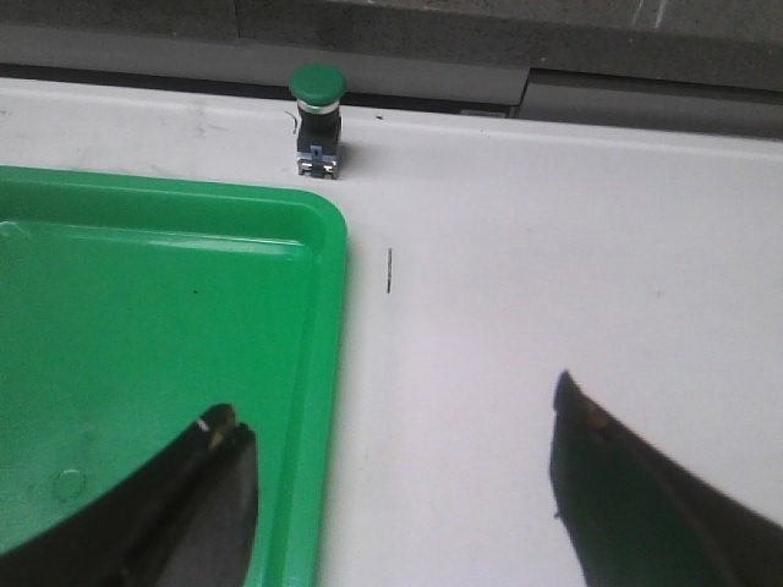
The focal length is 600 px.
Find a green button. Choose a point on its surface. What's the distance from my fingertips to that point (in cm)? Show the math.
Where the fingertips would meet: at (403, 444), depth ≈ 11.7 cm
Green button: at (316, 84), depth ≈ 40.1 cm
Forward = object depth - fingertip depth = 40.1 - 11.7 = 28.4 cm
Right of the fingertips ≈ -5.0 cm
Down from the fingertips ≈ -16.1 cm
Straight-line distance = √(forward² + right² + down²) = √(28.4² + (-5.0)² + (-16.1)²) = 33.0 cm
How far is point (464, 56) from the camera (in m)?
0.46
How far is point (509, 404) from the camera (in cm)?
36.2
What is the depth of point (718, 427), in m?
0.36
